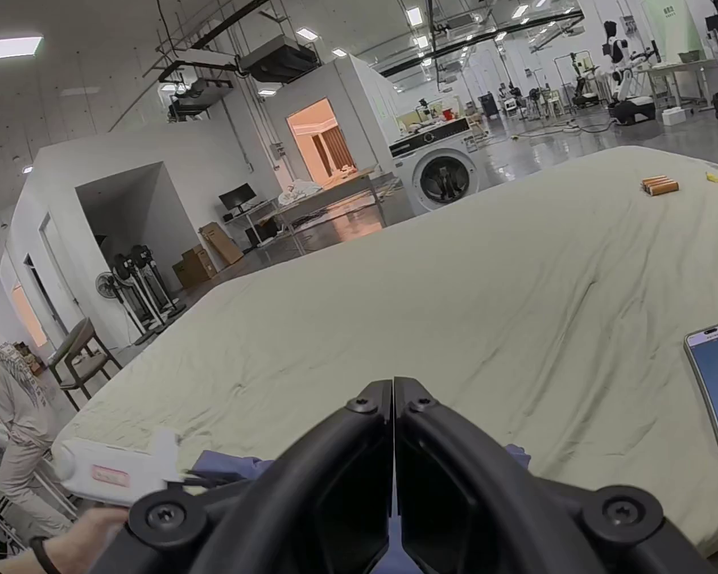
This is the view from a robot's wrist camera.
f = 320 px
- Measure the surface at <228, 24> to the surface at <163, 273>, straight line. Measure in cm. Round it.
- 498 cm
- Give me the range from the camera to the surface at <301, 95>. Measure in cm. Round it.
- 652 cm
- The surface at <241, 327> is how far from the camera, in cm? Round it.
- 93 cm
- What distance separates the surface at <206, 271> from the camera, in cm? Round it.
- 556 cm
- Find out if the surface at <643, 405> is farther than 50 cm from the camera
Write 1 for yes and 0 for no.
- 0
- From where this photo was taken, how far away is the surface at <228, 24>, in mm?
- 3662 mm
